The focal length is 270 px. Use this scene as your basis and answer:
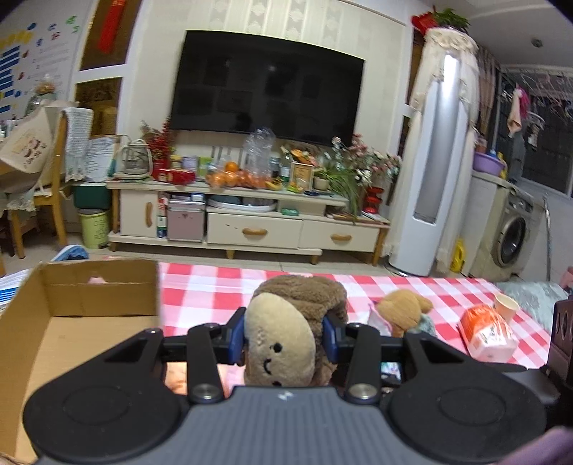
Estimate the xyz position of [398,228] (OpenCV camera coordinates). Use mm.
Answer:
(686, -122, 1516)

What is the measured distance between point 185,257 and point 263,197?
1.729ft

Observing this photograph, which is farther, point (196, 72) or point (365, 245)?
point (365, 245)

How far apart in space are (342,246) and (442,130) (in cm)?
92.3

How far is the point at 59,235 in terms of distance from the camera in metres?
1.064

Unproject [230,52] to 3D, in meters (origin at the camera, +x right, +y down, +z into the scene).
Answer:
(-0.304, -1.103, 1.183)

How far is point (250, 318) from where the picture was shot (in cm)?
10.9

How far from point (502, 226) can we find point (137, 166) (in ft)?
7.943

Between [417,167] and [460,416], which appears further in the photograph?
[417,167]

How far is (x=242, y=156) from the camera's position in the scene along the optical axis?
1494mm

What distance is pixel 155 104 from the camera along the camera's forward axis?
1.266 meters

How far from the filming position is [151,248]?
1383 mm

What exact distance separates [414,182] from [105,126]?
1900 millimetres

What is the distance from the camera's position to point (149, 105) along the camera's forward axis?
126.1cm

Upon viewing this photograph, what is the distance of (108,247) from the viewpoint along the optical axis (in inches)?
51.84

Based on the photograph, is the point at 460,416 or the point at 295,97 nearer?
the point at 460,416

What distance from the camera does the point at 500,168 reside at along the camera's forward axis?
1.424 meters
